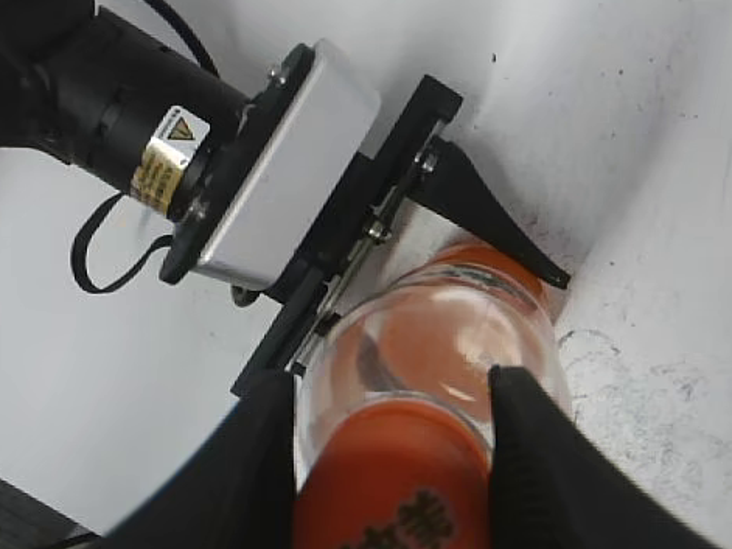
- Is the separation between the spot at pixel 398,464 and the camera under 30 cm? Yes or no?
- Yes
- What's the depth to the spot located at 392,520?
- 10.6 cm
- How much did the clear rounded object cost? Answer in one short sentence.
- I can't tell its price from the photo.
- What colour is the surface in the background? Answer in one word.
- White
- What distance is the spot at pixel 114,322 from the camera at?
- 39.3 cm
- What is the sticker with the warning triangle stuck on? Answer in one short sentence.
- It is on a black cylindrical part of the device.
